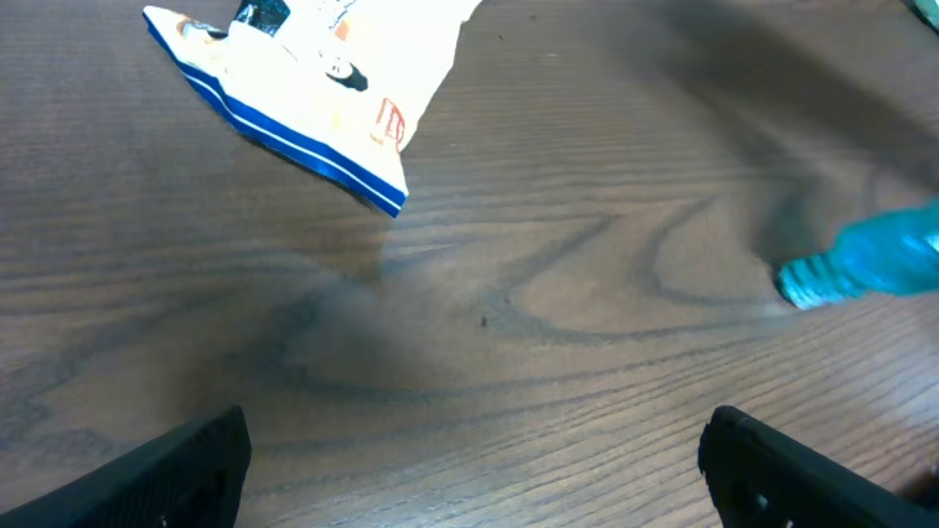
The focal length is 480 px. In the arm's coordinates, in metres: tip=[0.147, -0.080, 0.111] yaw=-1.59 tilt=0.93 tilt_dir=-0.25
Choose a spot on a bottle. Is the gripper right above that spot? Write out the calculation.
Bottle: pixel (882, 258)
Going straight down, the gripper lands at: (387, 460)
Gap right in the picture ≈ 0.246 m
Gap up in the picture ≈ 0.101 m
Picture right, in the arm's axes = (cos(yaw), sin(yaw)) = (cos(-1.59), sin(-1.59)) = (-0.019, -1.000)
Picture up, in the arm's axes = (-sin(yaw), cos(yaw)) = (1.000, -0.019)
Move = gap right × picture right + gap up × picture up = 0.246 × (-0.019, -1.000) + 0.101 × (1.000, -0.019) = (0.096, -0.248) m
Target = tip + move = (0.147, -0.080) + (0.096, -0.248) = (0.243, -0.328) m
Distance to move = √(0.096² + (-0.248)²) = 0.266 m
Lined up (within 0.02 m)? 0.266 ≥ 0.02, so no
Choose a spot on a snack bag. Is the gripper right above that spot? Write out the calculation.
Snack bag: pixel (320, 72)
Going straight down, the gripper lands at: (387, 460)
Gap right in the picture ≈ -0.047 m
Gap up in the picture ≈ 0.138 m
Picture right, in the arm's axes = (cos(yaw), sin(yaw)) = (cos(-1.59), sin(-1.59)) = (-0.019, -1.000)
Picture up, in the arm's axes = (-sin(yaw), cos(yaw)) = (1.000, -0.019)
Move = gap right × picture right + gap up × picture up = -0.047 × (-0.019, -1.000) + 0.138 × (1.000, -0.019) = (0.139, 0.044) m
Target = tip + move = (0.147, -0.080) + (0.139, 0.044) = (0.286, -0.036) m
Distance to move = √(0.139² + 0.044²) = 0.146 m
Lined up (within 0.02 m)? 0.146 ≥ 0.02, so no
